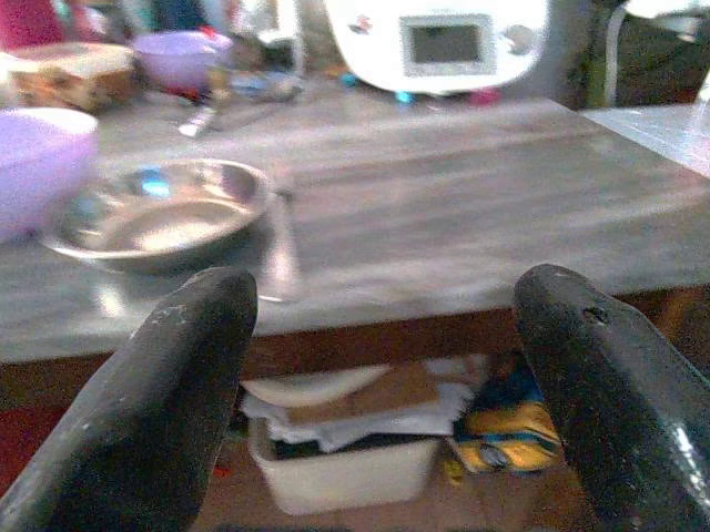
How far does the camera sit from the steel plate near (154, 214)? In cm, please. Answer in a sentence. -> The range from the camera to the steel plate near (154, 214) is 32.8 centimetres.
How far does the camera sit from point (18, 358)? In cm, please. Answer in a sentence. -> The range from the camera to point (18, 358) is 23.7 centimetres.
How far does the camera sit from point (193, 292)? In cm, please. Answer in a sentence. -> The range from the camera to point (193, 292) is 8.0 centimetres.
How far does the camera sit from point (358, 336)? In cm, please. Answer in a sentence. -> The range from the camera to point (358, 336) is 26.4 centimetres.
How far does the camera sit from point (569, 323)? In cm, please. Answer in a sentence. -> The range from the camera to point (569, 323) is 7.8 centimetres.
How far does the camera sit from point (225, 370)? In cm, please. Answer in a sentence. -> The range from the camera to point (225, 370) is 8.0 centimetres.
